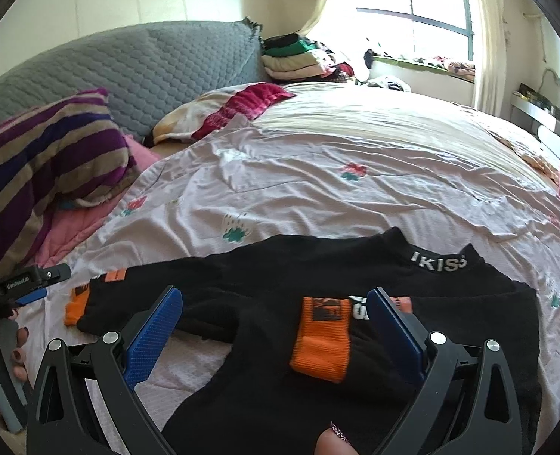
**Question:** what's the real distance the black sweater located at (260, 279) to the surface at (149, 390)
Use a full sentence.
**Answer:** Measured in 3D, the distance from the black sweater located at (260, 279) to the surface at (149, 390) is 7.4 inches.

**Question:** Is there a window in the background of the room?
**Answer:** Yes, there is.

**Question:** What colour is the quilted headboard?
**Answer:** The quilted headboard is grey.

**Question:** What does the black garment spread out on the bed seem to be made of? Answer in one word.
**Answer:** Fabric

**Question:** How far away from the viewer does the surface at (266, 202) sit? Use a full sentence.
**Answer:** Looking through the camera, the surface at (266, 202) is about 15.3 inches away.

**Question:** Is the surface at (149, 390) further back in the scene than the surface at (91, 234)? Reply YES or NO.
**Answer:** NO

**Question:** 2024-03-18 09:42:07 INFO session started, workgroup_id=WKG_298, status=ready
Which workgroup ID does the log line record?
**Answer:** The log line records the workgroup ID WKG_298.

